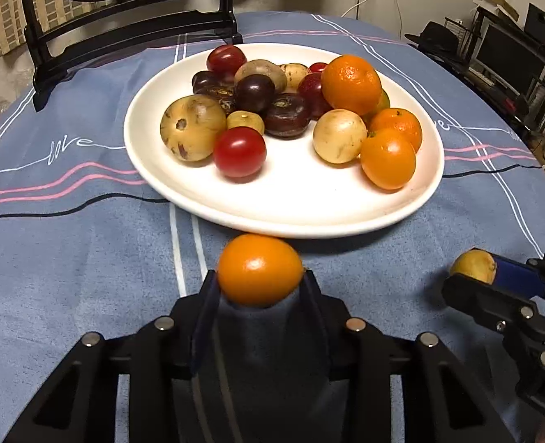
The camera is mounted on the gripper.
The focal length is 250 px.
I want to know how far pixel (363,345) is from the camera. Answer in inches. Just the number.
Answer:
2.7
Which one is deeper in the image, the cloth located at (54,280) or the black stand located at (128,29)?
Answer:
black stand
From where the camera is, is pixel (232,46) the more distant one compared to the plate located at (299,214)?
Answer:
Yes
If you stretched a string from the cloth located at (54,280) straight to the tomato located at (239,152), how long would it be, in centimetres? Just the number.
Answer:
14.5
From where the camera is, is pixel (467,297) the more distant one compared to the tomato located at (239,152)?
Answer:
No
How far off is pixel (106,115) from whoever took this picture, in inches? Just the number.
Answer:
7.9
